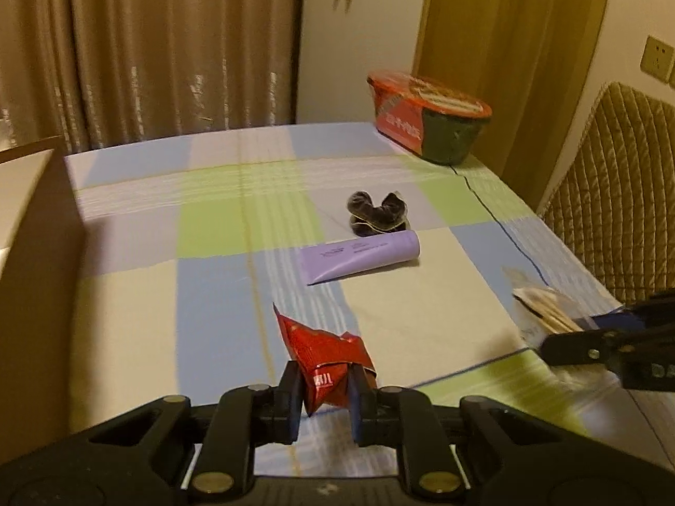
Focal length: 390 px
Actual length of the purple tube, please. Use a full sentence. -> Based on the photo, the length of the purple tube is estimated at 11.1 centimetres.
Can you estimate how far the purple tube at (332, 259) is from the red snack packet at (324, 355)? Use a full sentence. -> The Euclidean distance from the red snack packet at (324, 355) to the purple tube at (332, 259) measures 20.8 centimetres.
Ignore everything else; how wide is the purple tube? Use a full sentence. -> Measured across, the purple tube comes to 3.1 centimetres.
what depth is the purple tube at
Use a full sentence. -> The photo places the purple tube at a depth of 35.0 centimetres.
